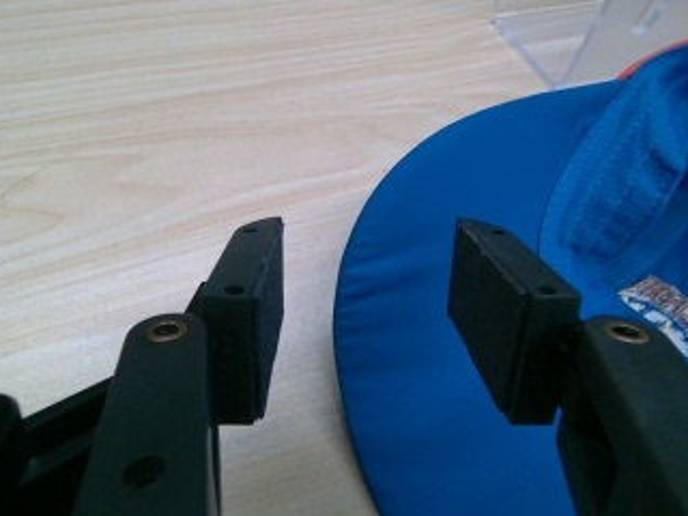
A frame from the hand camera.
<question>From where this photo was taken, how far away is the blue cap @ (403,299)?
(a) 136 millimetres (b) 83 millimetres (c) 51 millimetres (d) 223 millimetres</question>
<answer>(a)</answer>
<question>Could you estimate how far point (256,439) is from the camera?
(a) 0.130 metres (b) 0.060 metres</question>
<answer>(a)</answer>
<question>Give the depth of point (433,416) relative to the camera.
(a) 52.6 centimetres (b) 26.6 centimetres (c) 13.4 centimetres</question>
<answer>(c)</answer>
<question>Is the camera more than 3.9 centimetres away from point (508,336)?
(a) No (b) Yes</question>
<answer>(b)</answer>
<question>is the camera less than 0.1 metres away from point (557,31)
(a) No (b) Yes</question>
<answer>(a)</answer>
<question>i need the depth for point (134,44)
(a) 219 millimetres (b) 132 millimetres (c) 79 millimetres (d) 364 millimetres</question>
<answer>(a)</answer>
